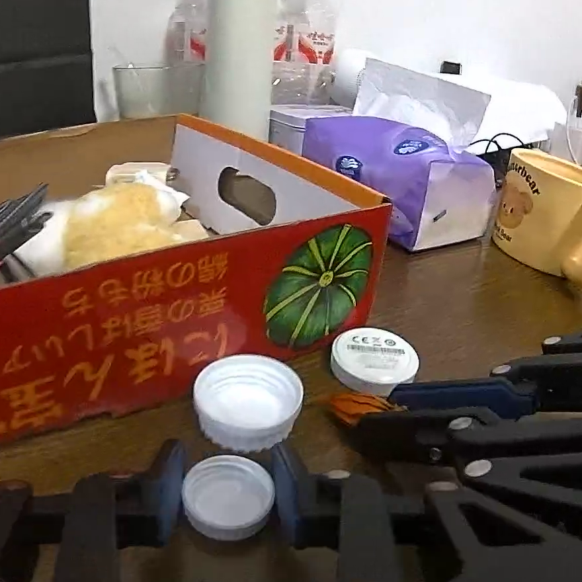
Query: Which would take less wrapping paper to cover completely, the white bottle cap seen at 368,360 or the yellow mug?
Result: the white bottle cap
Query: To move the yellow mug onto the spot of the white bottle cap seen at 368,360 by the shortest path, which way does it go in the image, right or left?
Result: left
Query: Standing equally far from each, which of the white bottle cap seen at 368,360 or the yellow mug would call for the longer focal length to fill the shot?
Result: the white bottle cap
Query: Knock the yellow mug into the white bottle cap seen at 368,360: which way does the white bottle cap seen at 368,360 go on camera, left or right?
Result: left
